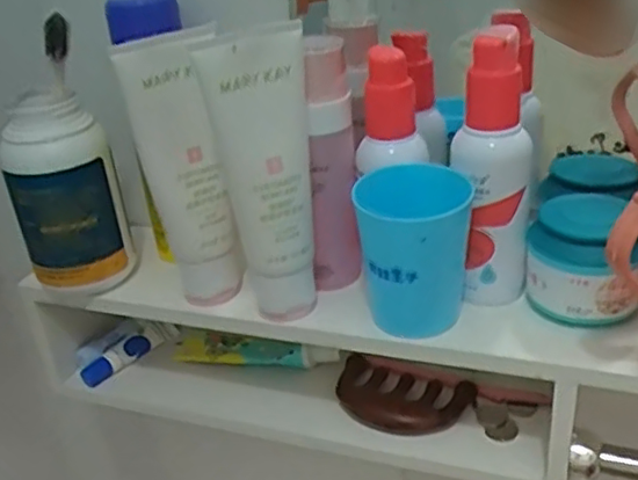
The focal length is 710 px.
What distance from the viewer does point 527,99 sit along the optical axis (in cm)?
41.8

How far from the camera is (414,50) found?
0.42 m

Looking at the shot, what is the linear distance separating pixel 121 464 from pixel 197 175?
53.8 cm

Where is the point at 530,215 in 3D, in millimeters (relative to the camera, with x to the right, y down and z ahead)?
(120, -14, 399)

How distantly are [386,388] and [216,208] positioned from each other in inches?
6.81

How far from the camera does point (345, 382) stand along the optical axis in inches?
19.06

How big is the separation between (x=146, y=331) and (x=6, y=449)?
0.969ft

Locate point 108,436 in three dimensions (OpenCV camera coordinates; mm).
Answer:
(-239, 223, 800)

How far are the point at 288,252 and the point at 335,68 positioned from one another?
105mm

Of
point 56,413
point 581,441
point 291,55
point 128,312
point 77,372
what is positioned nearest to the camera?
point 291,55

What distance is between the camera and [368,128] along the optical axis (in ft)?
1.34

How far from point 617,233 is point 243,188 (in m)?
0.19

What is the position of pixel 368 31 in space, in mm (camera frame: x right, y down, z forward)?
(31, -130, 443)

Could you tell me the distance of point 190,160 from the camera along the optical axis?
407 millimetres

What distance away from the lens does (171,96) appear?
39.7 cm

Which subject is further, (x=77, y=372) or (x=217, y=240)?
(x=77, y=372)

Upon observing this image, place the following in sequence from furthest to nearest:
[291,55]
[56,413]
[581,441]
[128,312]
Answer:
[56,413] → [128,312] → [581,441] → [291,55]

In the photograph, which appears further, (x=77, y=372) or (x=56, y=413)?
(x=56, y=413)

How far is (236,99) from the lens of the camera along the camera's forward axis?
363 mm

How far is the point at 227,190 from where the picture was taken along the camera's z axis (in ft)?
1.35

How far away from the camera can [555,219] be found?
1.249ft

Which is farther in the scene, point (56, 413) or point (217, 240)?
point (56, 413)

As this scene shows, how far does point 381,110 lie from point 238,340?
22.9 cm
